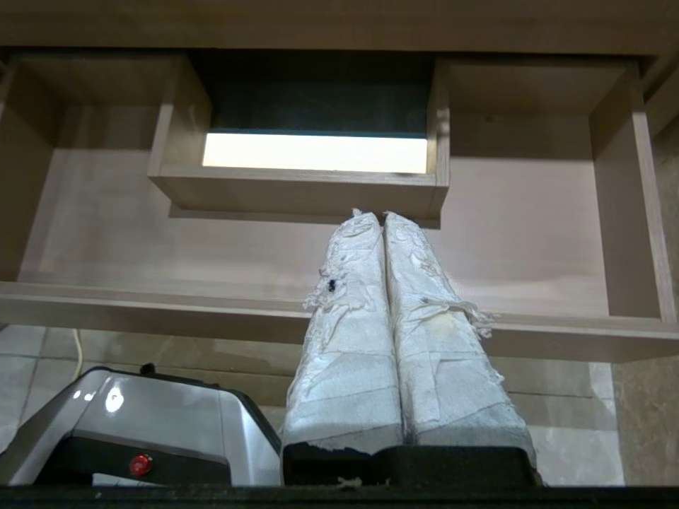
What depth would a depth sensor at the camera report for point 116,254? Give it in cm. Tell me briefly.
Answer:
Point 116,254 has a depth from the camera of 71.3 centimetres.
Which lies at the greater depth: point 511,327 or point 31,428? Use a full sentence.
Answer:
Comparing how far point 511,327 and point 31,428 are from the camera, the farther is point 31,428.
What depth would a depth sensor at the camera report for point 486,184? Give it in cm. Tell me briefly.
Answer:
The picture puts point 486,184 at a depth of 70.7 centimetres.
